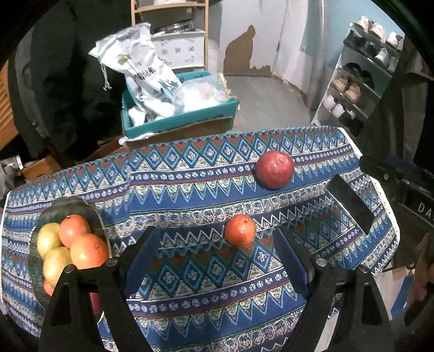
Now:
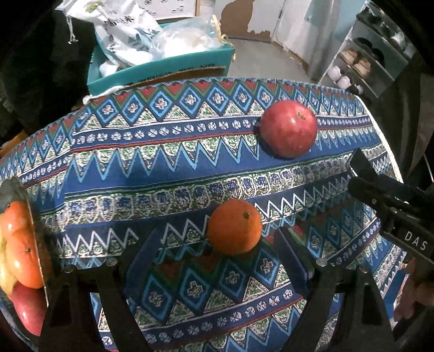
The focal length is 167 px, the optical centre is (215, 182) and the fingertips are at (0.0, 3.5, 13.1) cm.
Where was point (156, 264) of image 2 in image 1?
[193, 254]
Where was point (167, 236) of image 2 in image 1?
[200, 237]
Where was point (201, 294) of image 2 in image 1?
[220, 273]
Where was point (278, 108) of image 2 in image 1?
[266, 158]
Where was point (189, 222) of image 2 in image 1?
[213, 229]
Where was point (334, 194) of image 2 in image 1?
[312, 211]
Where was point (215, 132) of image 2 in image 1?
[227, 175]
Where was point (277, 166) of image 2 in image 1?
[268, 195]
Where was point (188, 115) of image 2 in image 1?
[209, 163]
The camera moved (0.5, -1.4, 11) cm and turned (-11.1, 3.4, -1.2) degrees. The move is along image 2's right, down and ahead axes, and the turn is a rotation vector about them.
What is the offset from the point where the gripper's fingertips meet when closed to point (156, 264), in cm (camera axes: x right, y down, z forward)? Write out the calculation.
In image 1: (193, 254)
Lens distortion: too large to triangulate
Estimated depth ≈ 12.4 cm
Right of the camera ≈ -5.1 cm
Down from the camera ≈ 7.1 cm
Offset = (right, down, depth) - fingertips = (-5.1, 7.1, 12.4) - (0.0, 3.5, 13.1) = (-5.1, 3.6, -0.7) cm
Between the fingers? no
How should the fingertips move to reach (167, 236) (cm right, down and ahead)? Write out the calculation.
In image 1: (200, 237)
Lens distortion: small
With the camera's turn undone = (200, 237) rotated by (11.1, -3.4, 1.2) degrees = (190, 203)
Shift in y = 203 - 236 = -33 px
Pixels from centre = 203 - 182 = 21 px
Depth = (focal length · move down - pixels from centre · move ahead) / shift = (167 · (-1.4) - 21 · 11) / (-33) = (-233.8 - 231) / (-33) = -464.8 / (-33) = 14.1 cm
Right of the camera ≈ -4.4 cm
Down from the camera ≈ 4.9 cm
Offset = (right, down, depth) - fingertips = (-4.4, 4.9, 14.1) - (0.0, 3.5, 13.1) = (-4.4, 1.4, 1.0) cm
Between the fingers? maybe
